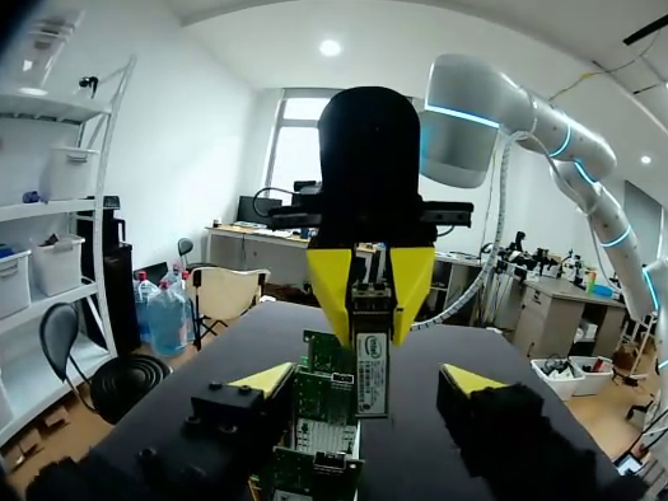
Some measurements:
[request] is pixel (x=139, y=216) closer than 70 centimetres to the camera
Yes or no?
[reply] no
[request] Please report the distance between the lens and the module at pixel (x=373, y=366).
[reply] approx. 9 centimetres
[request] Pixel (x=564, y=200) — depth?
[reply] approx. 231 centimetres
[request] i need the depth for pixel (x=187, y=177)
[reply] approx. 229 centimetres
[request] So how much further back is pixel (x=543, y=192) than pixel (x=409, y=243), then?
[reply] approx. 226 centimetres
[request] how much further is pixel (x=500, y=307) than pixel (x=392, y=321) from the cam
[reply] approx. 209 centimetres
